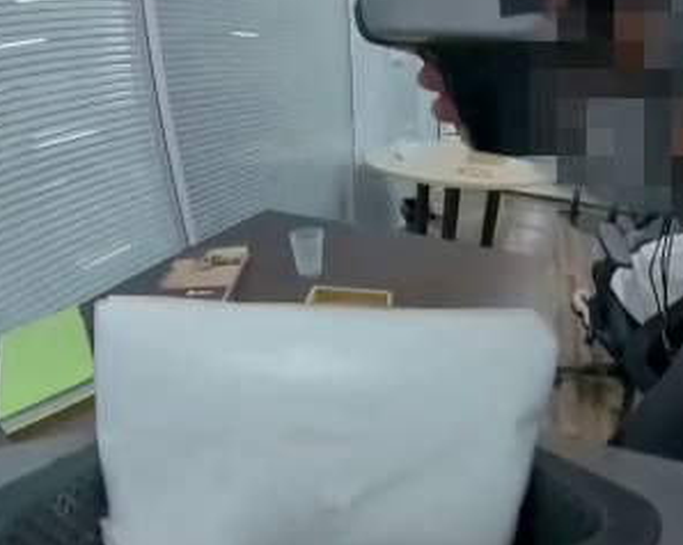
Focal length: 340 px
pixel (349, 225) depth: 0.89 m
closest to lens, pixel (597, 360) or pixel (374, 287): pixel (374, 287)
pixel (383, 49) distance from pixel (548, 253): 1.75 m
